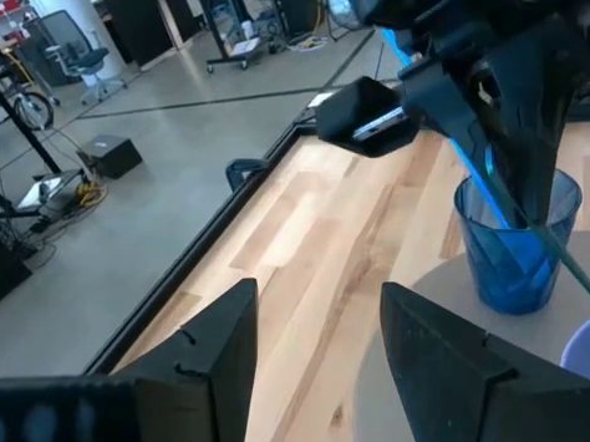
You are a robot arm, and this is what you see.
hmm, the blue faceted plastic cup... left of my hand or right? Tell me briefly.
Right, no doubt.
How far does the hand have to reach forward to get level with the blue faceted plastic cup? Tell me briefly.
Approximately 19.1 cm.
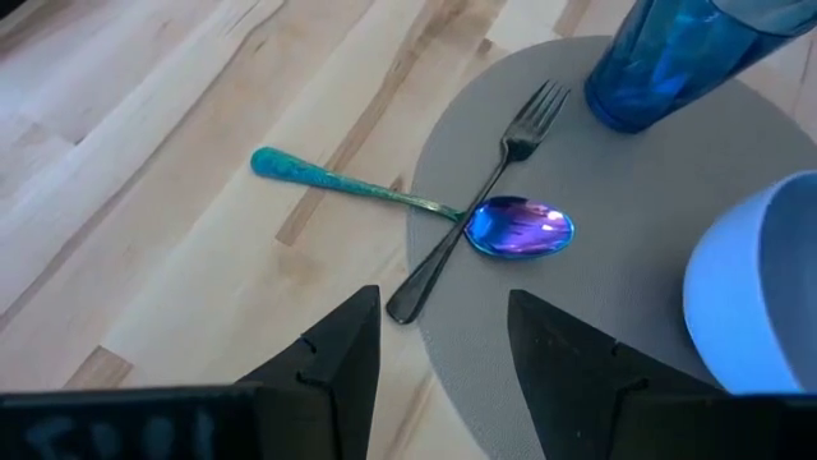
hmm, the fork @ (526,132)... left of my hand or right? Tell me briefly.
Right, no doubt.
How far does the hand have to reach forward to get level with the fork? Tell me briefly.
Approximately 21.4 cm.
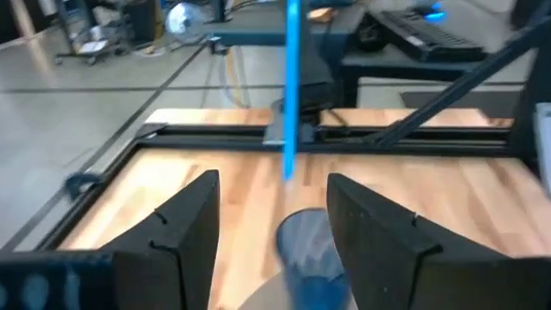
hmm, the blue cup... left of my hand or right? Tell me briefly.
Right, no doubt.
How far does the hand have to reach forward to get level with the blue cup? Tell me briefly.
Approximately 14.4 cm.
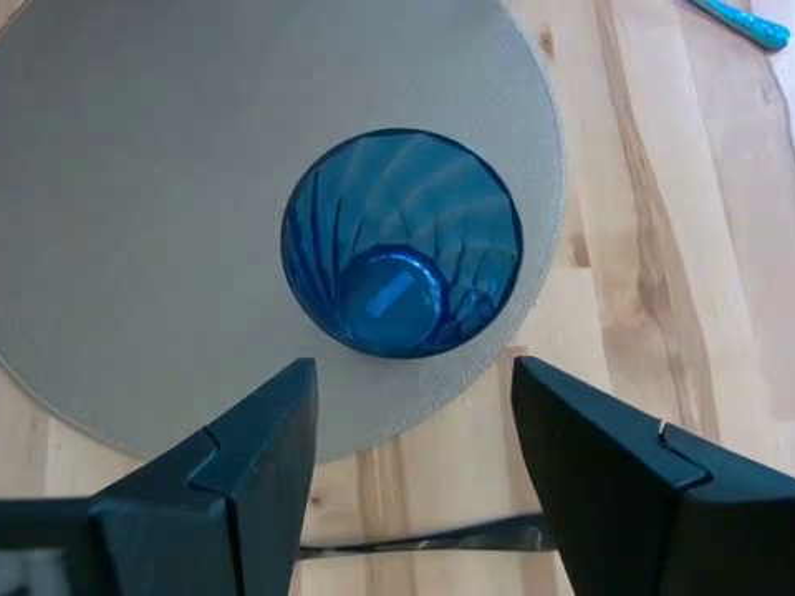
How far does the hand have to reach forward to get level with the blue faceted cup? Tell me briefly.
Approximately 19.4 cm.
